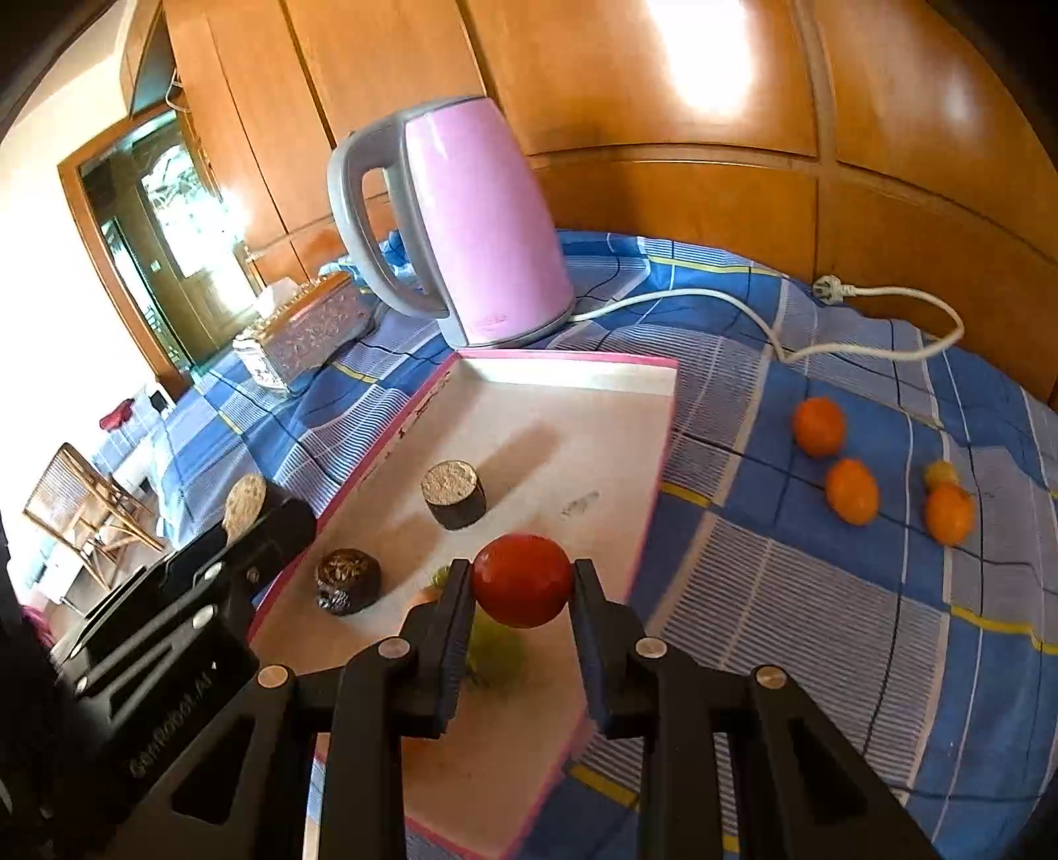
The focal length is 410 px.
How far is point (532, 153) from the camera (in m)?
0.412
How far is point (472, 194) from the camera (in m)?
0.274
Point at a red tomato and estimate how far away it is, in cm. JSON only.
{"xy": [523, 574], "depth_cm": 10.7}
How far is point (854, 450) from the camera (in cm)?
21.0
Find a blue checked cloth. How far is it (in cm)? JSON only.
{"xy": [839, 599], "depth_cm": 15.7}
